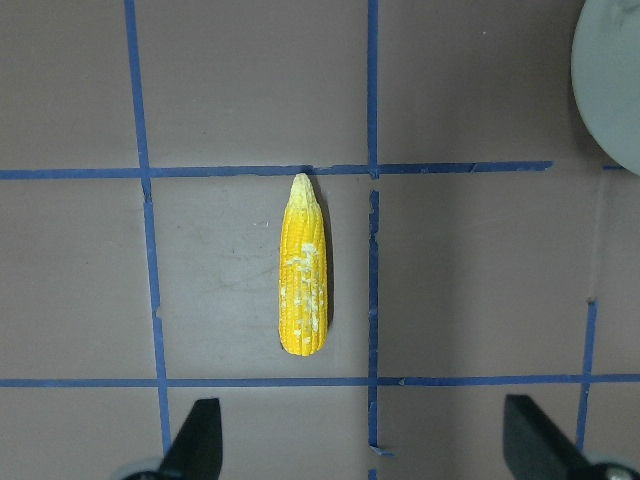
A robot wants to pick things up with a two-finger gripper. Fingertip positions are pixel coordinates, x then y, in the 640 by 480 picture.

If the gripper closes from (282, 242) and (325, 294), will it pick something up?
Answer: No

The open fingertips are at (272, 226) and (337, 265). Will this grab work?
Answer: Yes

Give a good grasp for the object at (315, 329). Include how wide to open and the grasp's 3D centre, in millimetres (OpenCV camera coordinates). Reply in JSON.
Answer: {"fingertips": [[271, 262], [335, 264]], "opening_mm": 68, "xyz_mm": [-22, 26, 486]}

